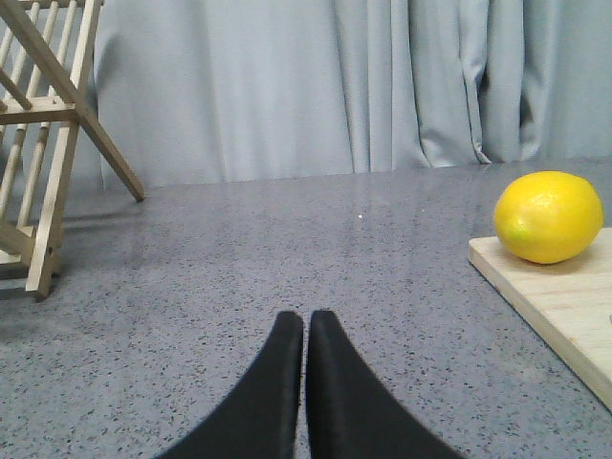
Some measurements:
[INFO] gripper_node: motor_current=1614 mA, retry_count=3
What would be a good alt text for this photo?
A speckled grey counter with a wooden rack, a pale board and a yellow rounded object.
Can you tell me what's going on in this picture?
A speckled grey countertop holds a wooden rack on the left and a yellow, rounded object on a pale wooden board on the right, with light curtains behind and a dark gripper part poking up from the bottom.
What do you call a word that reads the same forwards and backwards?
A palindrome
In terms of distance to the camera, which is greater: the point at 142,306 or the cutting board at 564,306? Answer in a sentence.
The point at 142,306 sits farther back.
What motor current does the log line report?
1614 mA
